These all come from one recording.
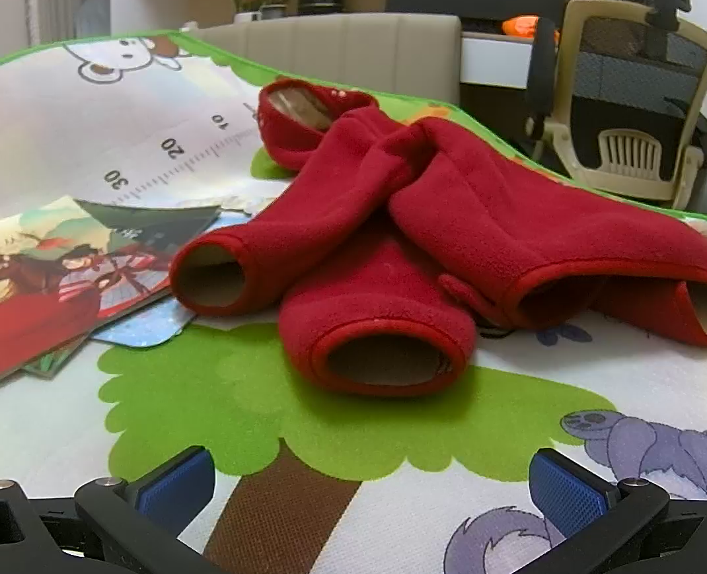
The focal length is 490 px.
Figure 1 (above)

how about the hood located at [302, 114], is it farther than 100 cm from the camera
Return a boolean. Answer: False
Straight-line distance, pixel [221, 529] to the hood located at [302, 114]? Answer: 60.3 cm
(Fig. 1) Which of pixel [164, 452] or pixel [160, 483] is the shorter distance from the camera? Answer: Pixel [160, 483]
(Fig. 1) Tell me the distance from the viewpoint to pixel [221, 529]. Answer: 16.5 cm
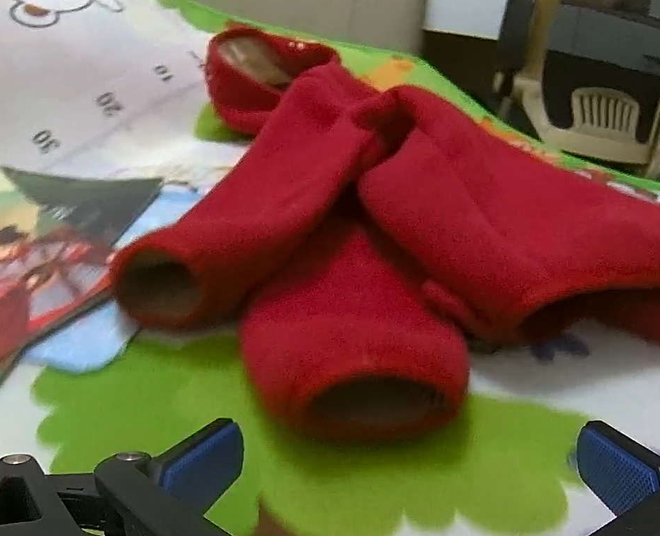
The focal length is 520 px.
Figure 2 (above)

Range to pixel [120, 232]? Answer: 38.2 cm
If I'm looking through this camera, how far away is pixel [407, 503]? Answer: 18.7 cm
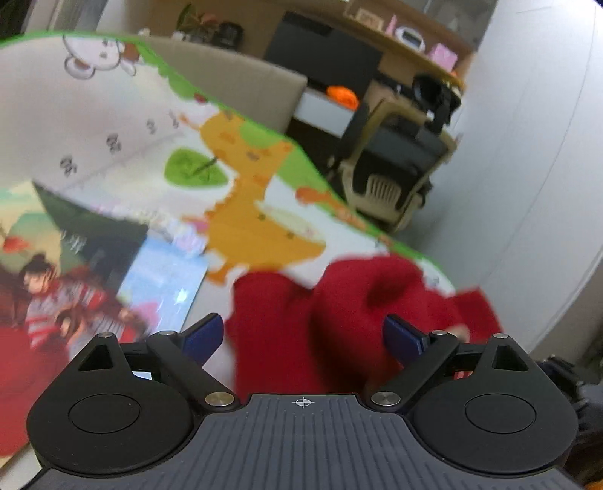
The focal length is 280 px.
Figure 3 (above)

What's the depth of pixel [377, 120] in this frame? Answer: 100.3 cm
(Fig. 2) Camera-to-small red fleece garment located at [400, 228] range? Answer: 30.3 cm
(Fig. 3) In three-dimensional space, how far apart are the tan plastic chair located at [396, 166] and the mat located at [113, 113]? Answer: 114.9 cm
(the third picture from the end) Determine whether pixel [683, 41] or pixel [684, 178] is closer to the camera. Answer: Pixel [683, 41]
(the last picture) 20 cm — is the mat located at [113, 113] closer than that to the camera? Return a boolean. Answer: False
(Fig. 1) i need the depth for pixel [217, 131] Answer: 69.9 cm
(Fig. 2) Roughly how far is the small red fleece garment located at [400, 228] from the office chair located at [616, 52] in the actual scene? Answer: 115.6 cm
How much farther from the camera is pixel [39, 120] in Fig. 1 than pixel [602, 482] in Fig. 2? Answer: 41.4 cm
